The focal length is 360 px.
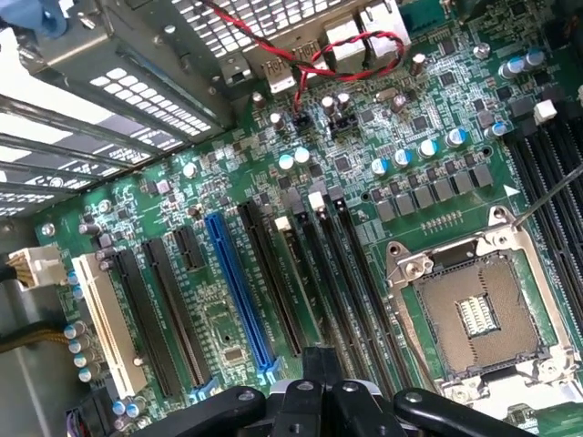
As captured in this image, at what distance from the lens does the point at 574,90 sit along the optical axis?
18.0 centimetres

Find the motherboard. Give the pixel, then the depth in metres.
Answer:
[227,329], 0.210 metres

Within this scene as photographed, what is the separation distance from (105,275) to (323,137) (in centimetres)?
15.2

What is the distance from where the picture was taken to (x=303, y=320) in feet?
0.666

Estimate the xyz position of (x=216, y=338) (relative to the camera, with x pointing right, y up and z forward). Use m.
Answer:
(-0.044, -0.068, 0.211)

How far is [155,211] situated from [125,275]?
4.1cm

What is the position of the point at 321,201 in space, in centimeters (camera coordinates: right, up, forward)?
(1.5, 1.1, 18.1)

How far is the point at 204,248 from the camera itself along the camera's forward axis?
211 millimetres

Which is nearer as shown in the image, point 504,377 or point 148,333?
point 504,377

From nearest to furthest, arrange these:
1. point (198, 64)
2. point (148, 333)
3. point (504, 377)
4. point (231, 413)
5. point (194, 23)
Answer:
point (231, 413) → point (194, 23) → point (198, 64) → point (504, 377) → point (148, 333)

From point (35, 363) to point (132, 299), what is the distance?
0.064 m

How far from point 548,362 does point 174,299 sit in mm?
205

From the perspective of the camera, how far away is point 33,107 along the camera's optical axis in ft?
0.390

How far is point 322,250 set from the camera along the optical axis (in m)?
0.197

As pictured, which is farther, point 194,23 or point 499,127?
point 499,127

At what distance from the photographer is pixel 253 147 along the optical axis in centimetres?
20.5

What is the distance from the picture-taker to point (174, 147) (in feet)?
0.672

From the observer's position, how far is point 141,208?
0.215 metres
